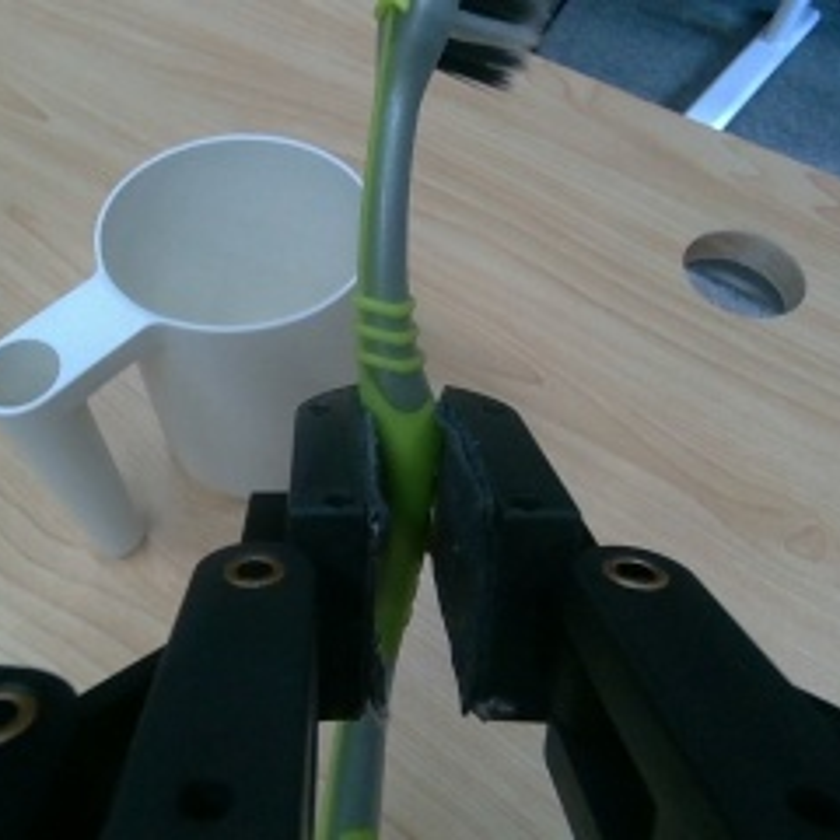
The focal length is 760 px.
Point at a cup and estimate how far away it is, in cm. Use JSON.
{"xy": [232, 264], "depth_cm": 25.1}
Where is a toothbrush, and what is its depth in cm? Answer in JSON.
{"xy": [390, 264], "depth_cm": 8.8}
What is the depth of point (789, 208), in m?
0.337
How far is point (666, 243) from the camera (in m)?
0.328
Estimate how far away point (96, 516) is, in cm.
22.4
